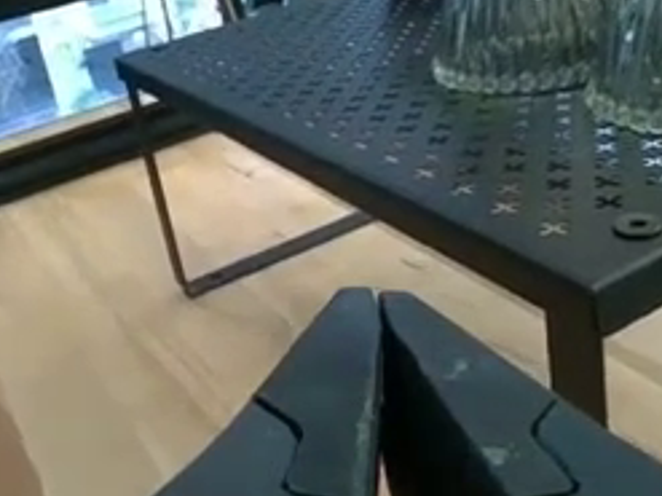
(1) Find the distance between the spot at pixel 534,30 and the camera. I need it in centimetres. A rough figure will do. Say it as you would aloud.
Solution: Twenty-seven centimetres
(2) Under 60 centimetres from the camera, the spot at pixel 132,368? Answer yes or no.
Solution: Yes
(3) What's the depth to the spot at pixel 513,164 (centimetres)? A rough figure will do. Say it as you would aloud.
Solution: Twenty-two centimetres
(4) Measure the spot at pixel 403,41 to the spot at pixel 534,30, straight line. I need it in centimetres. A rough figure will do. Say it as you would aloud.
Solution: Ten centimetres
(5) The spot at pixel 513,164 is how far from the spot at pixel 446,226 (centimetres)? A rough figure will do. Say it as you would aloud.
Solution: Three centimetres
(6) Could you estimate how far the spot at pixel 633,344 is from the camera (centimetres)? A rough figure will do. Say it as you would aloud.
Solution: Thirty-seven centimetres
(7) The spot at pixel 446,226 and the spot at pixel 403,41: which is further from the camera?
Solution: The spot at pixel 403,41
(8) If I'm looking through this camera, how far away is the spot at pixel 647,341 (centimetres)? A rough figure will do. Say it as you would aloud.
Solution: Thirty-eight centimetres
